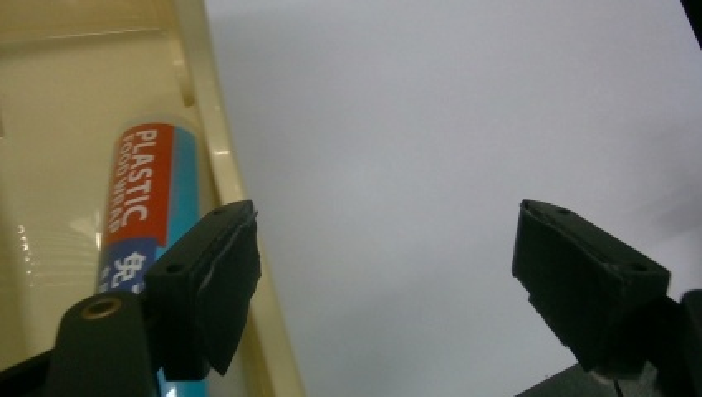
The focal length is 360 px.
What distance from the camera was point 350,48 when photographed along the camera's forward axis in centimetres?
34.4

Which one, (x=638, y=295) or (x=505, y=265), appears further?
(x=505, y=265)

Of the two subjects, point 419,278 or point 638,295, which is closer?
point 638,295

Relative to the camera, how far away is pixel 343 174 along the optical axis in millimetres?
321

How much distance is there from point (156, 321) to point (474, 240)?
0.319 m

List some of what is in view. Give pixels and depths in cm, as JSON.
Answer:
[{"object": "roll", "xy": [144, 199], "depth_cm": 19.2}]

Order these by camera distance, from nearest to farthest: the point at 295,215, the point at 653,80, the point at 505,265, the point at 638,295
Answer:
the point at 638,295, the point at 295,215, the point at 505,265, the point at 653,80

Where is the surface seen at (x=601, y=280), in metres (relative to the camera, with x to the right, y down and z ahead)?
(0.048, 0.016, 0.068)

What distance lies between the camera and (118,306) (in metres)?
0.064

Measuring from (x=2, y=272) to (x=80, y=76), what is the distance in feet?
0.496

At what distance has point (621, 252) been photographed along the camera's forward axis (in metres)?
0.071

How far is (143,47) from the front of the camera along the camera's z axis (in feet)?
0.962

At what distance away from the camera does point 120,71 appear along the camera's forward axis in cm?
28.6

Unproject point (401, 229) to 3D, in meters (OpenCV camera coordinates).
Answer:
(0.045, 0.027, 0.327)

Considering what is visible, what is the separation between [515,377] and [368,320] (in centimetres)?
15.5

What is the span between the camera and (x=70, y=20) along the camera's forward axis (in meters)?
0.280

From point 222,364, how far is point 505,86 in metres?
0.398

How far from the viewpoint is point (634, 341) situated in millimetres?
67
